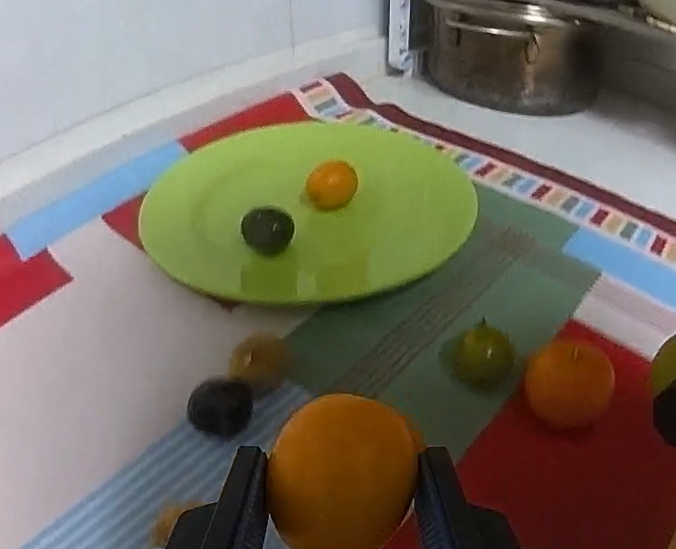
(1) Is the separation between the surface at 175,364 and the camera under 15 centimetres?
Solution: no
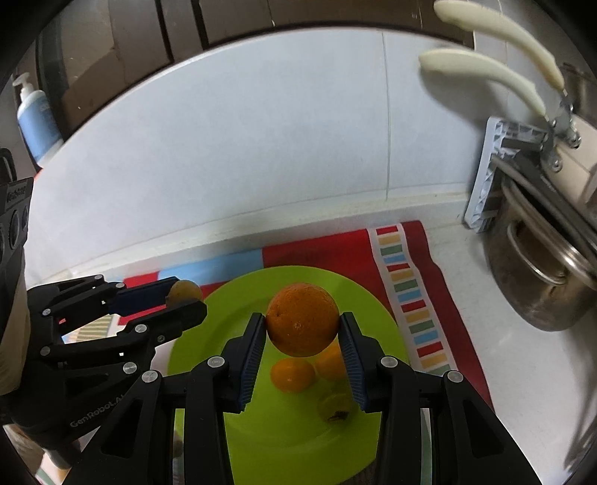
(2) Is the separation between the surface at 316,138 and the camera under 8 centimetres?
Solution: no
